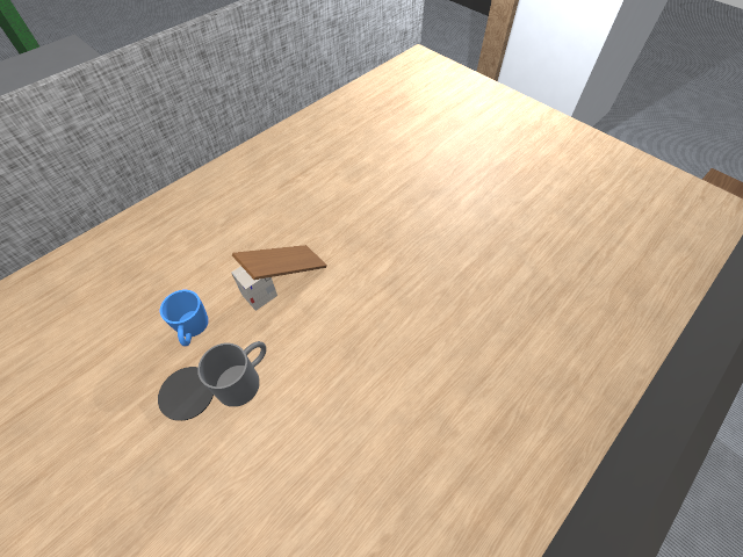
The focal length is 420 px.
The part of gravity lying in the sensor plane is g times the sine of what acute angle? 34 degrees.
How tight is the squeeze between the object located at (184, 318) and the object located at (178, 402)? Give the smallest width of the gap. 37 millimeters.
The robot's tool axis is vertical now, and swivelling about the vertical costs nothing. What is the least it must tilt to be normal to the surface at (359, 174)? 0 degrees.
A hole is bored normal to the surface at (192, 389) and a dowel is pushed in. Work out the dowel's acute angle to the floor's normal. 0 degrees.
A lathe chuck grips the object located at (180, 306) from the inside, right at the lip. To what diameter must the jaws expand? 63 millimeters.
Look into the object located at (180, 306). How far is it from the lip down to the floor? 63 millimeters.
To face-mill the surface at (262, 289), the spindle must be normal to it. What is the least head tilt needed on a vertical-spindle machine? 90 degrees.
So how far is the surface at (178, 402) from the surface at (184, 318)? 167 millimeters.
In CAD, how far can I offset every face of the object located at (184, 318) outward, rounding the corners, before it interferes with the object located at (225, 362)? 74 millimeters.
